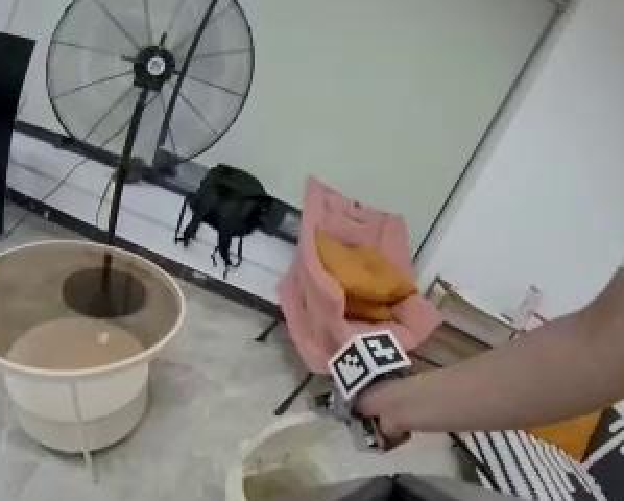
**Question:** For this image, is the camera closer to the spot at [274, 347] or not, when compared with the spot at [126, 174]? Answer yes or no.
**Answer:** no

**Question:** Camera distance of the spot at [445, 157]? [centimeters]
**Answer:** 178 centimetres

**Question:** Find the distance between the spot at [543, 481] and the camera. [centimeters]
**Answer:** 74 centimetres

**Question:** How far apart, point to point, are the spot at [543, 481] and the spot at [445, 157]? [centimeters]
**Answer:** 175 centimetres

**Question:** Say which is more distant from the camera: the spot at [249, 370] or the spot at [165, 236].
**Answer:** the spot at [165, 236]

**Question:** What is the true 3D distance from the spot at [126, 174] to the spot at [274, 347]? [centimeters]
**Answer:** 109 centimetres

